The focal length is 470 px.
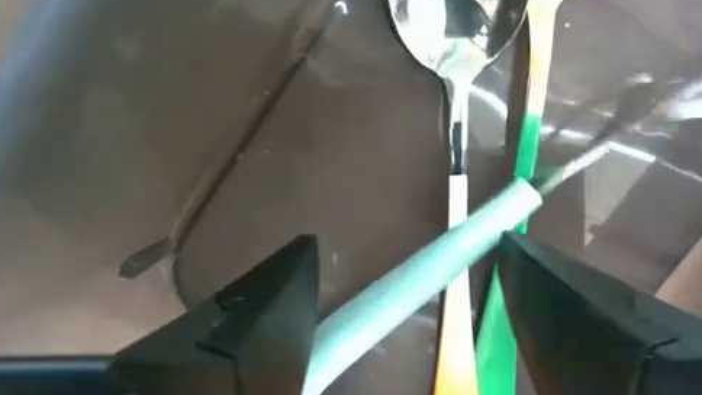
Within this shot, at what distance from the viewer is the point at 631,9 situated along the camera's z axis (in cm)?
11.6

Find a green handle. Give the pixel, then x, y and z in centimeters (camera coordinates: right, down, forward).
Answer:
[496, 353], at (4.1, 4.3, 13.1)

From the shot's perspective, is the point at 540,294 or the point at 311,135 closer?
the point at 540,294

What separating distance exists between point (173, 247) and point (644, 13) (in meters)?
0.142

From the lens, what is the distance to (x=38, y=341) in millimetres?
142

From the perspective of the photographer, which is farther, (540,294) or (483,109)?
(483,109)

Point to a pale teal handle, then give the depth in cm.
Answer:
(419, 269), 11.6 cm

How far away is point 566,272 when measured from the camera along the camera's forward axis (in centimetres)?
8.1

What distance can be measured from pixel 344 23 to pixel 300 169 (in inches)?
1.57

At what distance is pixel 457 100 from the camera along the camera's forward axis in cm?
12.0

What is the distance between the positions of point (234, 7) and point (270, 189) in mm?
48

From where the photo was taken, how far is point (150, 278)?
0.137m

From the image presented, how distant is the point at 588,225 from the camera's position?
128 mm

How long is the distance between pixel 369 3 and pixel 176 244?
8.4 centimetres

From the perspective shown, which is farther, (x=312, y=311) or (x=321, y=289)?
(x=321, y=289)

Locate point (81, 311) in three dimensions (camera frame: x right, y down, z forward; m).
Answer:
(-0.077, 0.033, 0.140)

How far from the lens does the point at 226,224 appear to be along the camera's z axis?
0.436 ft

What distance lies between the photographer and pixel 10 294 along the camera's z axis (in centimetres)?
13.9

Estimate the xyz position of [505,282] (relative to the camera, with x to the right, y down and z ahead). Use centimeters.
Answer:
(3.4, 1.8, 10.2)
